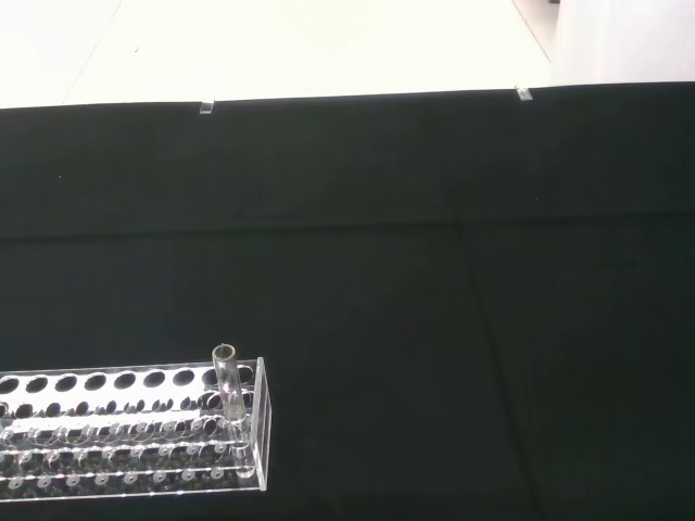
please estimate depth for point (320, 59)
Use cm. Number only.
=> 269.0
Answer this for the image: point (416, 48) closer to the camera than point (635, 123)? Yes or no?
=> no
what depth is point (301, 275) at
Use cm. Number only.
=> 74.4
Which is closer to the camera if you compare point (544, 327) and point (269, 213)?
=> point (544, 327)
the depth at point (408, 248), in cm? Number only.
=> 77.7
